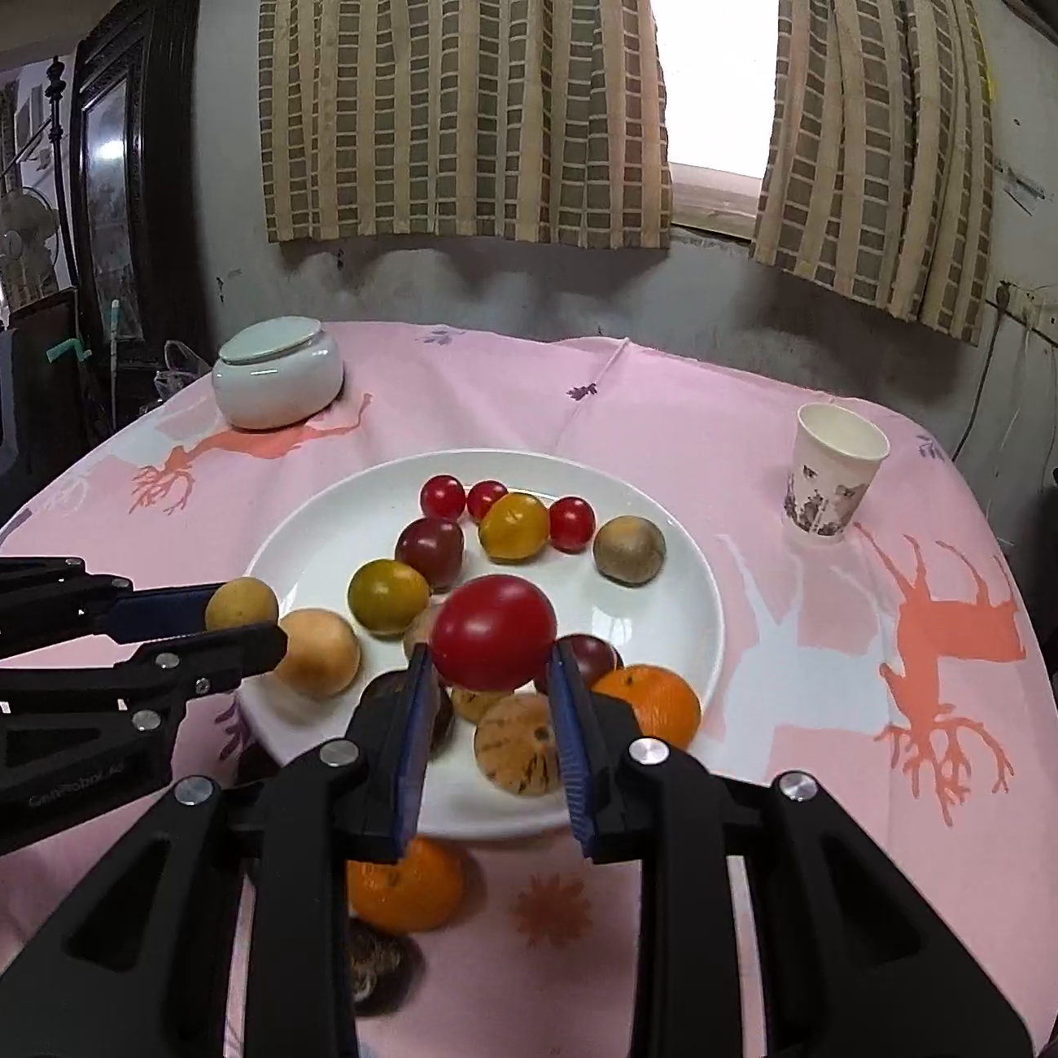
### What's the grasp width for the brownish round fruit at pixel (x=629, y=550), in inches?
1.7 in

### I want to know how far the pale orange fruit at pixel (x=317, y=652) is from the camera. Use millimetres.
214 mm

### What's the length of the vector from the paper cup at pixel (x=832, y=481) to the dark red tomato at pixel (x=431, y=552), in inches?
10.1 in

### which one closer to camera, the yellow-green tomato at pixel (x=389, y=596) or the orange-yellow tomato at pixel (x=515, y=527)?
The yellow-green tomato

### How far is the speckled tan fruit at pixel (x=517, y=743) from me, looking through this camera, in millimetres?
176 mm

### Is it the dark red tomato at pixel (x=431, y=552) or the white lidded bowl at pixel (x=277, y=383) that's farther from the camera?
The white lidded bowl

